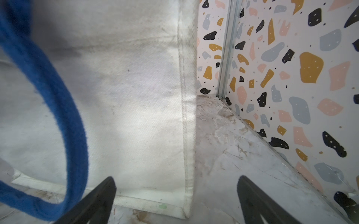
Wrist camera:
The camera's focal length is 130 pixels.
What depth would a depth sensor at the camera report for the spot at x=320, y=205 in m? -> 0.183
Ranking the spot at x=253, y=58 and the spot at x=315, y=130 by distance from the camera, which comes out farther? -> spot at x=253, y=58
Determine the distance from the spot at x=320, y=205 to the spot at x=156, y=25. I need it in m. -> 0.303
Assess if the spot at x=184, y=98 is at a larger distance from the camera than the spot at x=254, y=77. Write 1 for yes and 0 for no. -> 0
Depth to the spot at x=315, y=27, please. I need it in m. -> 0.236
